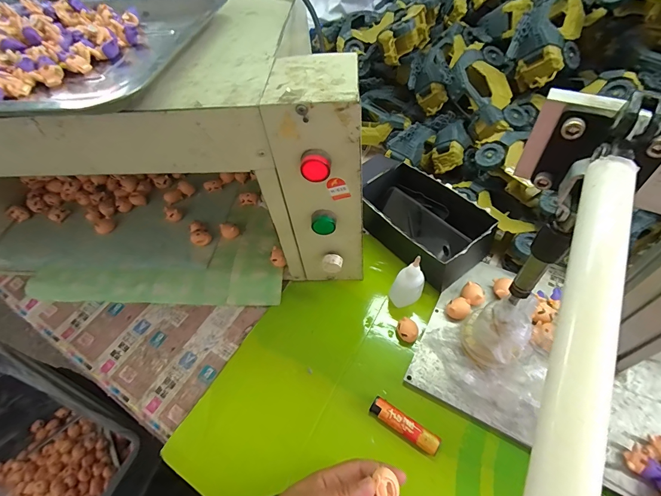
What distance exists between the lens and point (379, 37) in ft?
1.916

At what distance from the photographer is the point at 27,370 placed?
2.535ft

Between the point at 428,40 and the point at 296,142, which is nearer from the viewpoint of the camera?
the point at 296,142

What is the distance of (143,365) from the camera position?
1.484ft

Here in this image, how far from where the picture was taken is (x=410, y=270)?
1.344ft

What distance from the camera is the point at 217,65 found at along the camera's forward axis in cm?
32.3

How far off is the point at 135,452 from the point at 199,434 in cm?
36.0

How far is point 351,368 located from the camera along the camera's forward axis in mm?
418

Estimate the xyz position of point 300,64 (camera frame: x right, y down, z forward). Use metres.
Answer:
(-0.028, -0.168, 0.307)

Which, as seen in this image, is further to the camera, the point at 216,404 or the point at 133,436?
the point at 133,436

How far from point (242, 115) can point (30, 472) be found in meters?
1.022

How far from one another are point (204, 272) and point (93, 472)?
62.6cm

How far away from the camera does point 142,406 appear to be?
0.421 meters

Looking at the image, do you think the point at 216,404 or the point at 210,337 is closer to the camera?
the point at 216,404

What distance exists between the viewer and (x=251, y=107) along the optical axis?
0.280 metres

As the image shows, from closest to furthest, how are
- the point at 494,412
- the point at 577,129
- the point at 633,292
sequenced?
the point at 577,129, the point at 633,292, the point at 494,412

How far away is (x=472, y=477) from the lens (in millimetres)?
349

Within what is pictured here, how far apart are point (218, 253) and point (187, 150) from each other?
0.237 meters

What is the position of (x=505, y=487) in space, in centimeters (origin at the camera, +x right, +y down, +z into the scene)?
(17.8, 24.3, 34.0)

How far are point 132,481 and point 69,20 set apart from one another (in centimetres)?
74.4

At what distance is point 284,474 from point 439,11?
0.825 metres

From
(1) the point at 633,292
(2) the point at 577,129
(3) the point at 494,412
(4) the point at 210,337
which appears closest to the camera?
(2) the point at 577,129

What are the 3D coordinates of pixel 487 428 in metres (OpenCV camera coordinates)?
(0.173, 0.199, 0.371)
